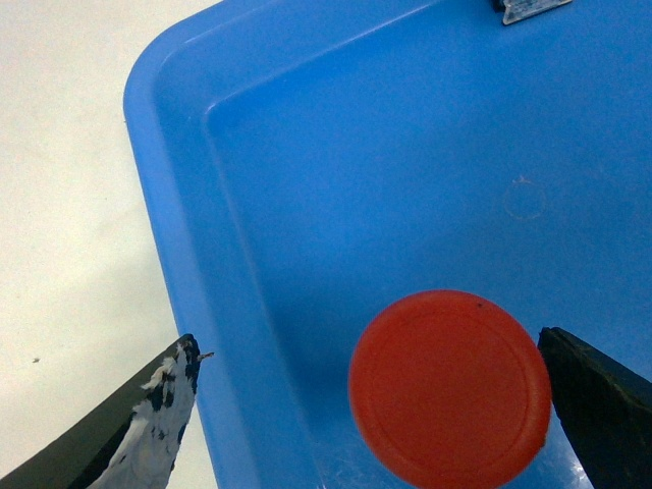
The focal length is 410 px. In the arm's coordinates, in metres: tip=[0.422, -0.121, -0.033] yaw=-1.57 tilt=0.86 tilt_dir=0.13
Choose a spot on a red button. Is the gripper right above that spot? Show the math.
Red button: pixel (450, 387)
Spot straight below the gripper: (370, 347)
Offset right in the image ≈ 0.016 m
Offset up in the image ≈ -0.009 m
Image right, in the arm's axes = (cos(yaw), sin(yaw)) = (cos(-1.57), sin(-1.57)) = (0.001, -1.000)
Image up, in the arm's axes = (-sin(yaw), cos(yaw)) = (1.000, 0.001)
Move = offset right · image right + offset up · image up = 0.016 · (0.001, -1.000) + (-0.009) · (1.000, 0.001) = (-0.009, -0.016) m
Target = tip + move = (0.422, -0.121) + (-0.009, -0.016) = (0.413, -0.137) m
Distance to move = √((-0.009)² + (-0.016)²) = 0.018 m
Lined up (within 0.02 m)? 0.018 < 0.02, so yes
